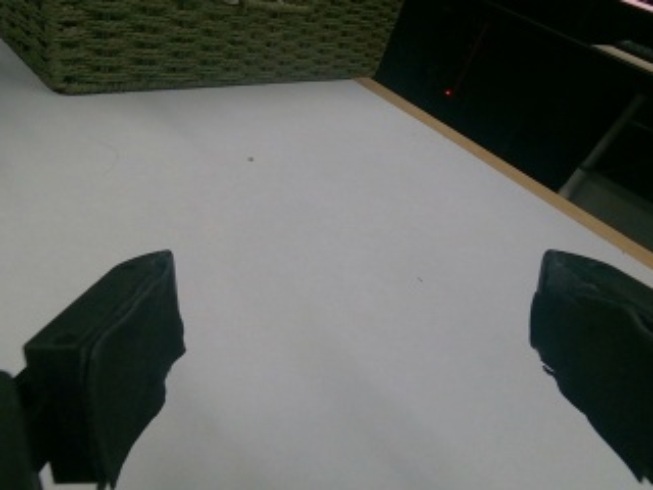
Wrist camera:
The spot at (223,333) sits 19.5 cm from the camera.
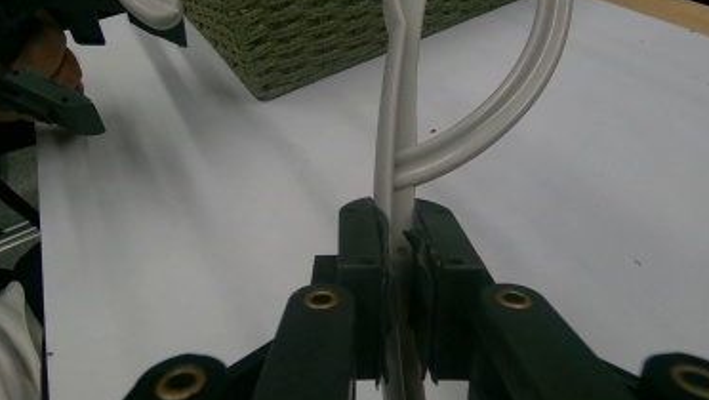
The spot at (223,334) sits 20.2 cm from the camera.
